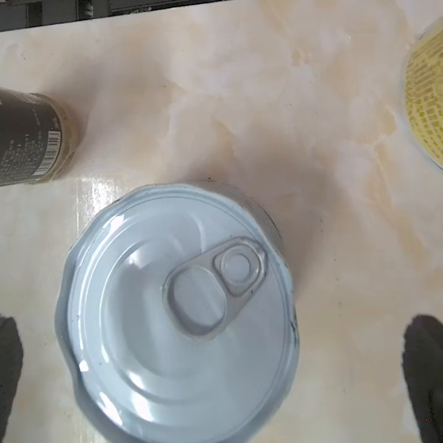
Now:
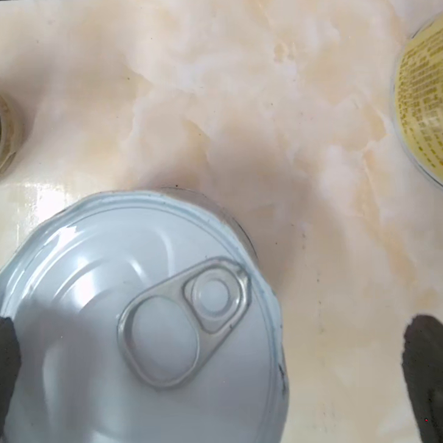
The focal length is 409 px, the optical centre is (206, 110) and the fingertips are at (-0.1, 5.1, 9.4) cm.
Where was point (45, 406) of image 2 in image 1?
[106, 349]
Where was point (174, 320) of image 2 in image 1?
[206, 285]
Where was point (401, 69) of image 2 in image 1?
[408, 69]
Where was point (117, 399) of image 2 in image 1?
[161, 345]
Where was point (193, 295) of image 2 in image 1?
[221, 266]
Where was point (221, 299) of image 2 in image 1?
[244, 269]
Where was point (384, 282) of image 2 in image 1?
[396, 261]
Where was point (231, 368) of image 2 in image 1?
[252, 323]
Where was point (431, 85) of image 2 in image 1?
[428, 85]
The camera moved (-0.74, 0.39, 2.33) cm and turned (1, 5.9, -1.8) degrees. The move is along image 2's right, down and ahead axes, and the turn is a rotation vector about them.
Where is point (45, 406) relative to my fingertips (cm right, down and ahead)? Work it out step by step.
Match in image 1: (106, 349)
Lens distortion: small
Without the rotation = (106, 349) rotated by (-1, -5.9, 1.8) degrees = (51, 363)
Disparity in y = 363 - 406 = -43 px
Pixels from centre = 363 - 110 = 253 px
Depth = (focal length * move down - pixels from centre * move ahead) / disparity = (409 * 0.39 - 253 * 2.33) / (-43) = (159.51 - 589.49) / (-43) = -429.98 / (-43) = 10.0 cm
Right of the camera: about -4.0 cm
Down from the camera: about 6.8 cm
Offset = (right, down, depth) - fingertips = (-4.0, 6.8, 10.0) - (-0.1, 5.1, 9.4) = (-3.9, 1.7, 0.6) cm
If I closed now, would that point be between the fingertips? maybe
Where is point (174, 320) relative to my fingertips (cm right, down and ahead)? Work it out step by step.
Match in image 1: (206, 285)
Lens distortion: small
Without the rotation = (206, 285) rotated by (-1, -5.9, 1.8) degrees = (158, 294)
Disparity in y = 294 - 320 = -26 px
Pixels from centre = 294 - 110 = 184 px
Depth = (focal length * move down - pixels from centre * move ahead) / disparity = (409 * 0.39 - 184 * 2.33) / (-26) = (159.51 - 428.72) / (-26) = -269.21 / (-26) = 10.4 cm
Right of the camera: about -0.8 cm
Down from the camera: about 4.9 cm
Offset = (right, down, depth) - fingertips = (-0.8, 4.9, 10.4) - (-0.1, 5.1, 9.4) = (-0.7, -0.2, 1.0) cm
If I closed now, would that point be between the fingertips? maybe
